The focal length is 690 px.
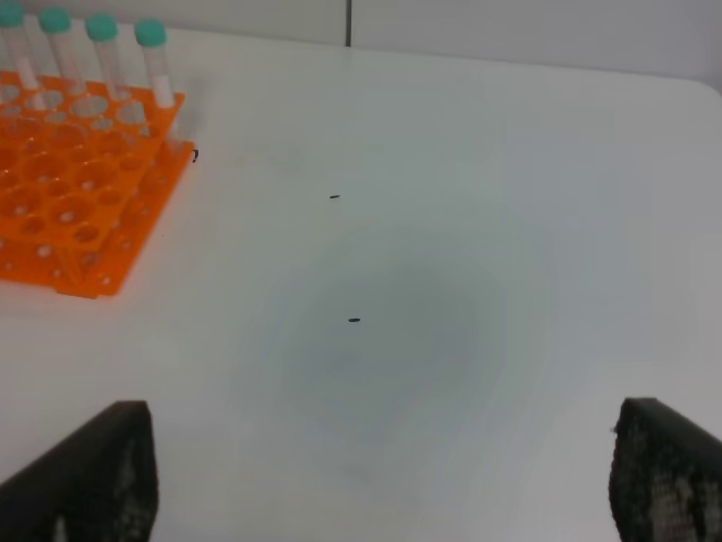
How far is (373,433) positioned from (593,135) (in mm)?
348

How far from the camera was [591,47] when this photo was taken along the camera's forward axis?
26.19 inches

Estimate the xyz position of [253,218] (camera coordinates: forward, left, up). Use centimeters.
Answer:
(52.9, 8.3, 4.0)

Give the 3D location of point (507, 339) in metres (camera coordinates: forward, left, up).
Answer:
(0.463, -0.098, -0.046)

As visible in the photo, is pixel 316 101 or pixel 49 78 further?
pixel 316 101

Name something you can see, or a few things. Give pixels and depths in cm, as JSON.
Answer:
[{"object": "rack", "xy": [77, 192], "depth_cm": 47.2}]

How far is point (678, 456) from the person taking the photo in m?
0.10

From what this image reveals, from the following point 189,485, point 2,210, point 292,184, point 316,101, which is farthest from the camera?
point 316,101

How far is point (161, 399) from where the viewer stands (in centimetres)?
42.7

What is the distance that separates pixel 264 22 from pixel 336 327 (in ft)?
1.21

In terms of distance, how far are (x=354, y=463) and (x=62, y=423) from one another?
175 mm

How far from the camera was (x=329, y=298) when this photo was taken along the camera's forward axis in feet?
1.58

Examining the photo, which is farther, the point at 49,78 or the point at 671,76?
the point at 671,76

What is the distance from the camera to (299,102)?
625mm

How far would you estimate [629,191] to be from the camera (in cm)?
56.1

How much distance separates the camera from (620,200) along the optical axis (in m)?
0.55

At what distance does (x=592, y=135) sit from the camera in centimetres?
60.6

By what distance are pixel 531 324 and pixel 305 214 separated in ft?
0.62
